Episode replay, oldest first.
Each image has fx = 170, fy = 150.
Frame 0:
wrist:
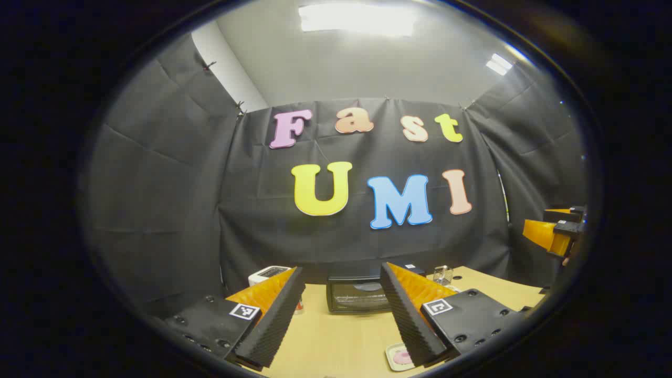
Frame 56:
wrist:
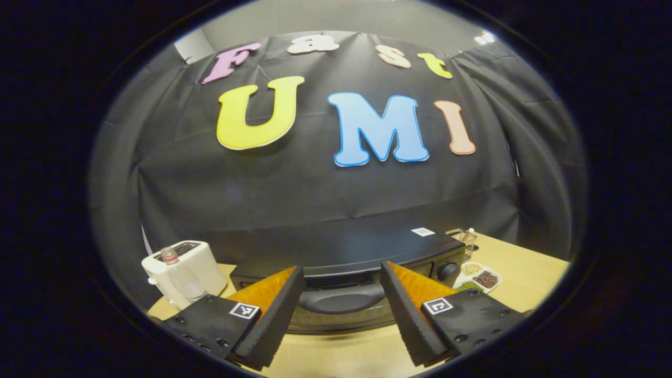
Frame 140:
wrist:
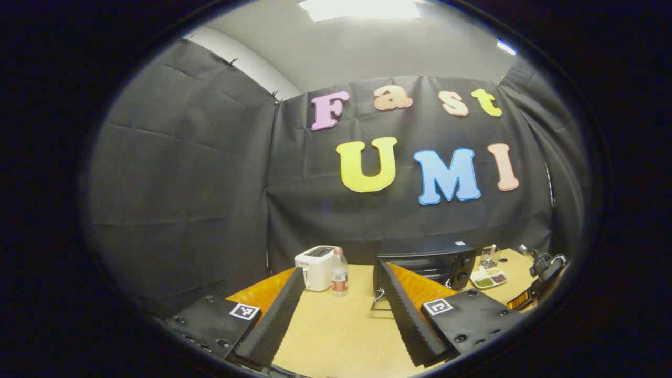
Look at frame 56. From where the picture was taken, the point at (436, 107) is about 580 millimeters away.
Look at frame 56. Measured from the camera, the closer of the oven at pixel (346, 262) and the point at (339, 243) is the oven at pixel (346, 262).
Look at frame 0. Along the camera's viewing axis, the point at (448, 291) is 74 millimeters out.
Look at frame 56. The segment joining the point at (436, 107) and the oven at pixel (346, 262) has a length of 806 millimeters.
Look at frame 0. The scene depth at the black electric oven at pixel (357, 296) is 498 millimeters.
